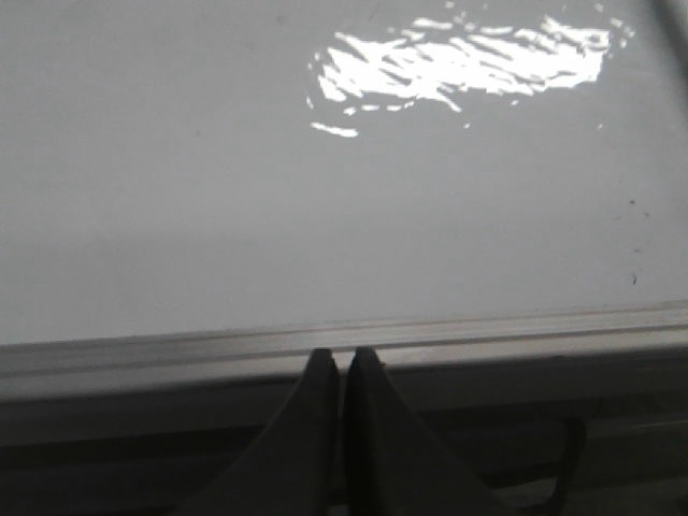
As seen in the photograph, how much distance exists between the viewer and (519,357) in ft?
0.621

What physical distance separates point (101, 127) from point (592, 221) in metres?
0.185

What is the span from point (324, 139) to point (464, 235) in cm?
6.4

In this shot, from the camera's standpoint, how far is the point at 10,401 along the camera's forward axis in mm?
167

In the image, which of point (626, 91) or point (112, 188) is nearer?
point (112, 188)

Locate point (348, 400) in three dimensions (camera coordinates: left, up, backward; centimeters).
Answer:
(-0.1, -3.1, -10.0)

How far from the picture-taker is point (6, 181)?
186mm

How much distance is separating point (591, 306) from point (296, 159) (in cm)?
12.1

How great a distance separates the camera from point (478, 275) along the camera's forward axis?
193 millimetres

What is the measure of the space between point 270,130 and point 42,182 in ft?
0.267

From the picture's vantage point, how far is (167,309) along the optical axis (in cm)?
18.2

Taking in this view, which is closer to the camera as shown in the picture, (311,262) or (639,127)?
(311,262)

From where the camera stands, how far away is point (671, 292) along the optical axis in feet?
0.652

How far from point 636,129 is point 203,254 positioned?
0.566 feet

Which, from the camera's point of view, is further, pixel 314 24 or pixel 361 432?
pixel 314 24

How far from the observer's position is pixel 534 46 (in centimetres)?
21.3

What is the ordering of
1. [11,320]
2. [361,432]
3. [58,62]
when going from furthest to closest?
[58,62] > [11,320] > [361,432]

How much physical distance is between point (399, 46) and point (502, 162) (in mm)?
61

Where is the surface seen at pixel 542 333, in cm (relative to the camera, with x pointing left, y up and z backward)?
(-7.1, -3.5, -19.1)

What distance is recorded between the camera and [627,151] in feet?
0.681

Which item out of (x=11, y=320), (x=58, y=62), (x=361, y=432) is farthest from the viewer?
(x=58, y=62)

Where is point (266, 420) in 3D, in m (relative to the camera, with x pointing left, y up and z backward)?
(0.026, -0.062, -0.179)

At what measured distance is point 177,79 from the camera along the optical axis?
199mm
